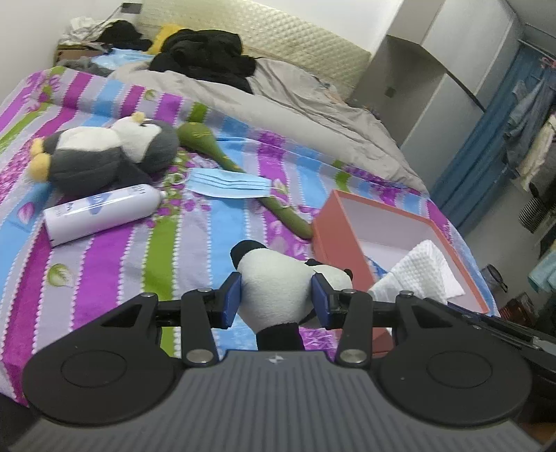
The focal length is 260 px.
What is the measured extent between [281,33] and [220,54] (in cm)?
101.1

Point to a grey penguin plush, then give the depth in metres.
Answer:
(104, 153), 0.378 metres

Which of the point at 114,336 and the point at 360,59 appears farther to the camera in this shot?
the point at 360,59

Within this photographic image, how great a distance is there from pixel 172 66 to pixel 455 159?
8.358 feet

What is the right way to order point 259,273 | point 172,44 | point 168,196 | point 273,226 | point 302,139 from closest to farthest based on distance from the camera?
point 259,273, point 168,196, point 273,226, point 302,139, point 172,44

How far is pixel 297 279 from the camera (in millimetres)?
142

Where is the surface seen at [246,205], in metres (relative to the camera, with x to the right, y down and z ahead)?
(-0.067, -0.029, 0.563)

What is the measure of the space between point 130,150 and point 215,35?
2.931 feet

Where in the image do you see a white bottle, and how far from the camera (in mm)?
(101, 212), 346 mm

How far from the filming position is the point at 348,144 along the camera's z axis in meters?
0.939

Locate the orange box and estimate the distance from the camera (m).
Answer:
(333, 222), 0.493 m

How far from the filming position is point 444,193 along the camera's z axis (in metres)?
2.285

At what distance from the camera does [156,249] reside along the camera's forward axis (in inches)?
15.58

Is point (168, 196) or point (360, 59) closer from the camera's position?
point (168, 196)

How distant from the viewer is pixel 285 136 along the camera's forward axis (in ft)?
2.566

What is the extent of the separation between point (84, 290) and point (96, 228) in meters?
0.113

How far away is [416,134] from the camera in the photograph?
1895 millimetres

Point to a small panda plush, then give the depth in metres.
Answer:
(278, 282), 0.138 metres

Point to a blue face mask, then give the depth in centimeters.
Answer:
[226,181], 56.1 centimeters

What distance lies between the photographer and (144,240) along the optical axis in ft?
1.317

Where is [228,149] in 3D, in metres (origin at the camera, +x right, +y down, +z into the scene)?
(-0.135, -0.190, 0.688)

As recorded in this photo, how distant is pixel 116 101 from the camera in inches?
23.20

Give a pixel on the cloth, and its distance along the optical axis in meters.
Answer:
(420, 271), 0.195 meters
